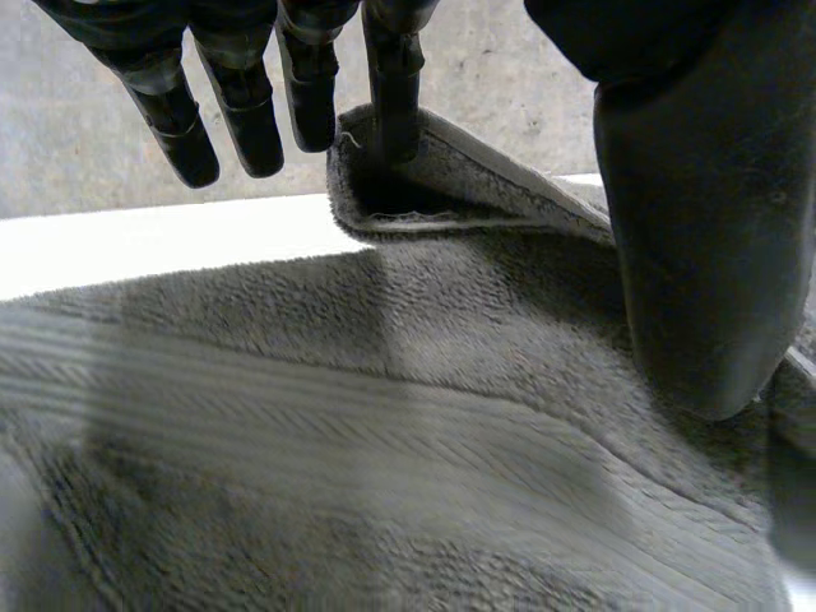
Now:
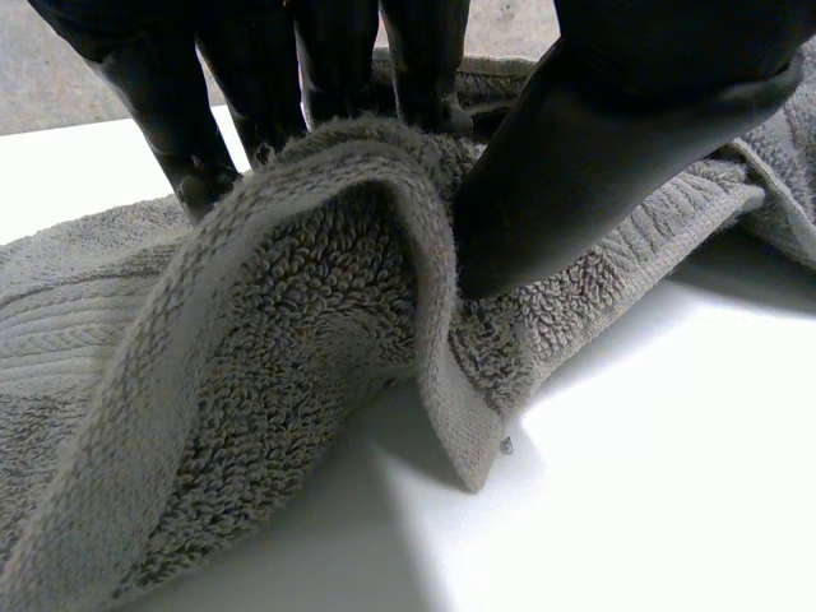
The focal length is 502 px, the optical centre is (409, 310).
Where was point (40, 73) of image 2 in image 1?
[68, 162]
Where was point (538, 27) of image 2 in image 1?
[564, 142]
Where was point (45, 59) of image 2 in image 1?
[75, 149]
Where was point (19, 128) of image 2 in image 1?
[40, 211]
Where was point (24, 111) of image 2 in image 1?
[47, 196]
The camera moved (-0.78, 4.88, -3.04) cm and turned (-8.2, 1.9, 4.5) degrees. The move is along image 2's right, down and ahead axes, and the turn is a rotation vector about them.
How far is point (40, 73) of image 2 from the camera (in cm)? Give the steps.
Match in image 1: (68, 162)
Lens distortion: small
With the camera's turn undone = (68, 162) rotated by (8.2, -1.9, -4.5) degrees = (10, 106)
Disparity in y = 106 - 73 = 33 px
Pixels from centre = 106 - 310 = -204 px
Depth = (focal length * move down - pixels from centre * move ahead) / disparity = (502 * 4.88 - (-204) * (-3.04)) / 33 = (2449.76 - 620.16) / 33 = 1829.6 / 33 = 55.4 cm
